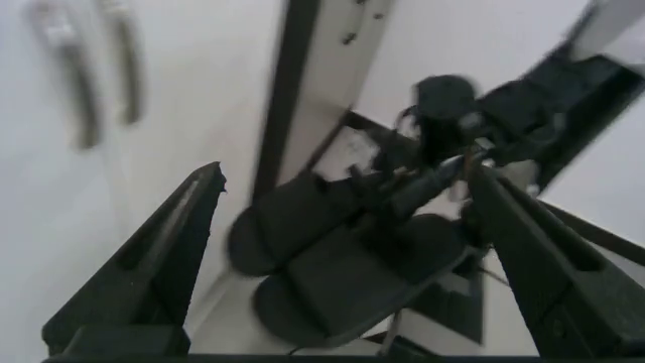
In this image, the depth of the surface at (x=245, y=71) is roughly 40.2 cm.
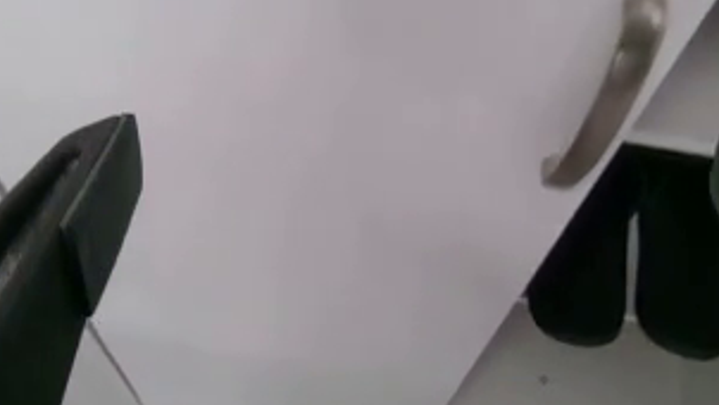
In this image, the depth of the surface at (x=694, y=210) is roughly 55.9 cm.
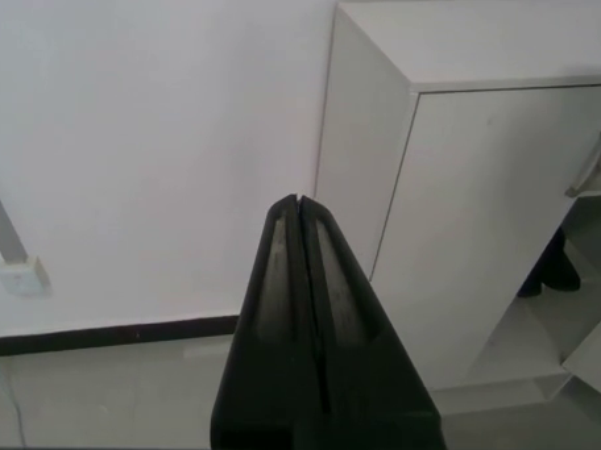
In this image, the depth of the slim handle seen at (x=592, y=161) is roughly 49.4 cm.
